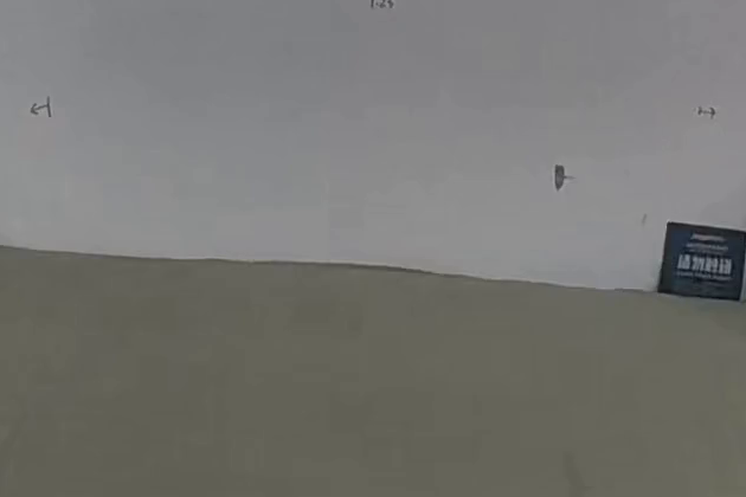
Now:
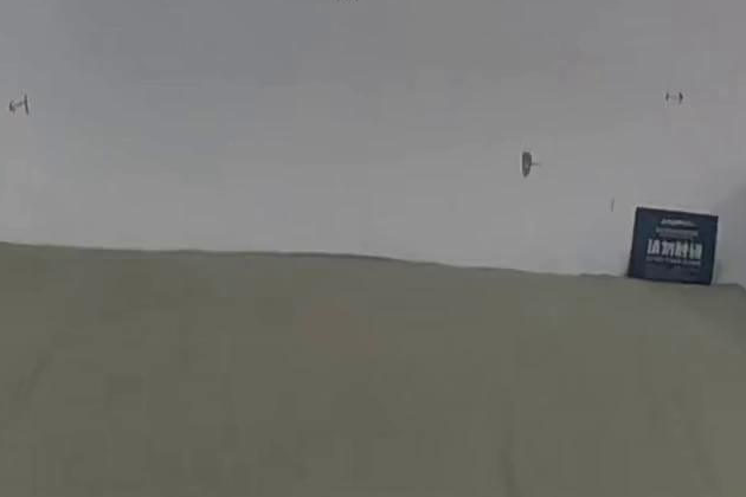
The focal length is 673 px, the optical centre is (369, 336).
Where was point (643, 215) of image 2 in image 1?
[674, 230]
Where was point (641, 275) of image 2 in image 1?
[671, 290]
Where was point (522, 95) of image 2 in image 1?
[555, 108]
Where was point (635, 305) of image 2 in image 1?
[672, 321]
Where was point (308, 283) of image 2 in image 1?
[341, 294]
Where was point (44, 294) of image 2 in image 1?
[69, 300]
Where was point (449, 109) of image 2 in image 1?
[481, 121]
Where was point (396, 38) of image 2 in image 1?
[428, 48]
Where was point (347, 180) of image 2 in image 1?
[377, 191]
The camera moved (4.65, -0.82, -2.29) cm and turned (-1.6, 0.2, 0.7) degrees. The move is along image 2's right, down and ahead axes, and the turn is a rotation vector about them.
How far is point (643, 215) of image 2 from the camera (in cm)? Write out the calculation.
In image 1: (674, 230)
Lens distortion: too large to triangulate
Estimated depth ≈ 120.0 cm
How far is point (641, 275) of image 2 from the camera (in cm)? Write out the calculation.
In image 1: (671, 290)
Lens distortion: too large to triangulate
Estimated depth ≈ 123.8 cm
